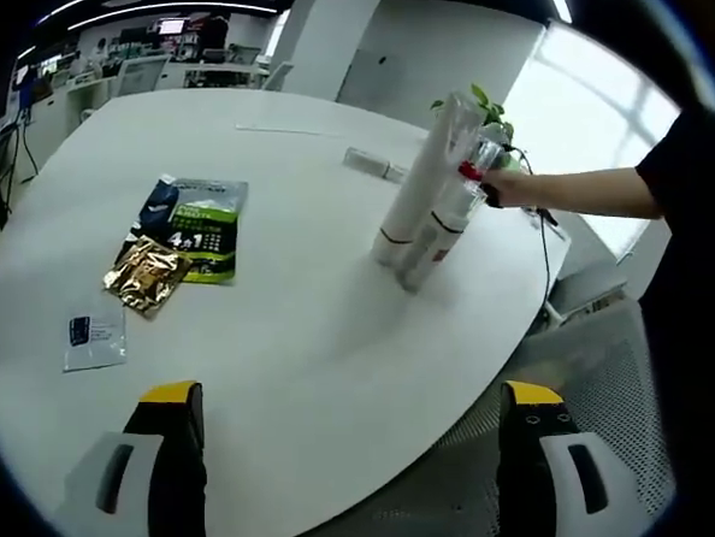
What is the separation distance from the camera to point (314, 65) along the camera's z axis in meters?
2.203

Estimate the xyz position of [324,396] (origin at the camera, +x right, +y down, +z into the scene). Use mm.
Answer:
(-22, 87, 157)

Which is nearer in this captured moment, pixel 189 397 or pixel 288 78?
pixel 189 397

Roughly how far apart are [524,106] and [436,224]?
8.626 feet

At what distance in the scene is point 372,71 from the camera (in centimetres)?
275.4

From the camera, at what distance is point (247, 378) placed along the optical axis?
145 millimetres

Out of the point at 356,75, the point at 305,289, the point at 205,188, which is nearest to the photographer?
the point at 305,289

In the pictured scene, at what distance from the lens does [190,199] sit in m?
0.231

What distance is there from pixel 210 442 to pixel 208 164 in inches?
13.55

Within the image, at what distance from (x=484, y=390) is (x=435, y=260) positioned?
139mm

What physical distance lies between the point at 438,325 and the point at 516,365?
141 mm

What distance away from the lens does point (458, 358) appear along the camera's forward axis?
0.728 feet

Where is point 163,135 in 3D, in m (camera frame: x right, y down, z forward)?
(-0.361, -0.251, 0.324)

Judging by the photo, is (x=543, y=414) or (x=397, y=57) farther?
(x=397, y=57)

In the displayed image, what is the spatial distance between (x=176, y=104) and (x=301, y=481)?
842mm

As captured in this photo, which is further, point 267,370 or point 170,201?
point 170,201

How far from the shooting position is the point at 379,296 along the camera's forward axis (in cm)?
24.2

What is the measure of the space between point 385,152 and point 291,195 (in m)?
0.411

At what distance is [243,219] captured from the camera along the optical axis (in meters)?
0.247

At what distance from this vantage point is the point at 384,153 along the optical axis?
608 mm

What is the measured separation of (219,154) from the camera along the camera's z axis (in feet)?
1.081

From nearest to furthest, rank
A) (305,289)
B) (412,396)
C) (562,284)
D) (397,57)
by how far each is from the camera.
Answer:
(412,396)
(305,289)
(562,284)
(397,57)

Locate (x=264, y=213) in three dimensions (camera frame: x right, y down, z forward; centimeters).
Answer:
(-10.3, -6.1, 26.6)
